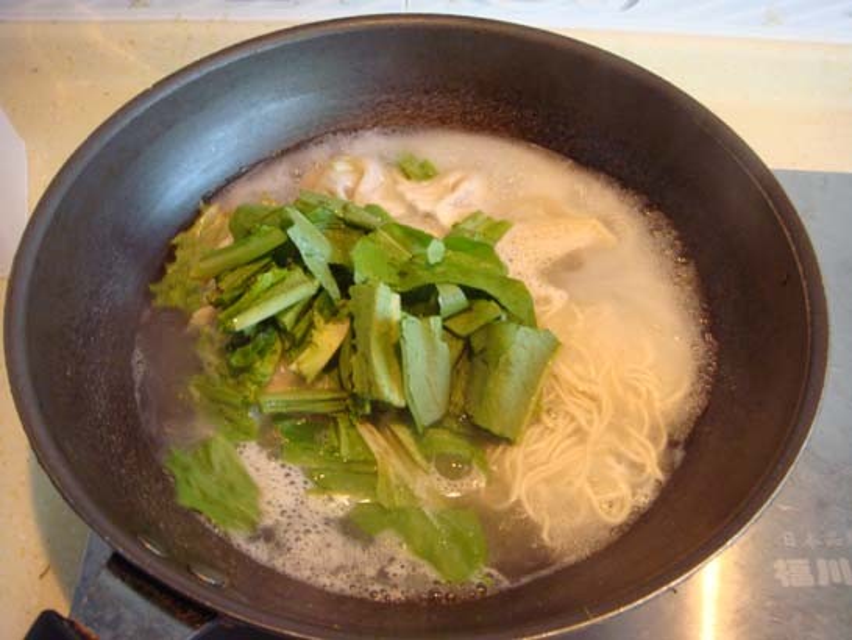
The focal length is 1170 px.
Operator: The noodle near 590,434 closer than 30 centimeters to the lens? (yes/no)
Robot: No
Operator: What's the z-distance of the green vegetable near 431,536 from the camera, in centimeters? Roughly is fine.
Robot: 40 centimeters
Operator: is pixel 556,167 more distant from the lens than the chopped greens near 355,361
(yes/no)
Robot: Yes
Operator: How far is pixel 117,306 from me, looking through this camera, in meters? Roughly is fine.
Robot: 0.45 meters
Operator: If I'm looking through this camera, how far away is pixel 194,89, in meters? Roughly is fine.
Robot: 0.46 meters
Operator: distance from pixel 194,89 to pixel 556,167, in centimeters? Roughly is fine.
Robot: 15 centimeters
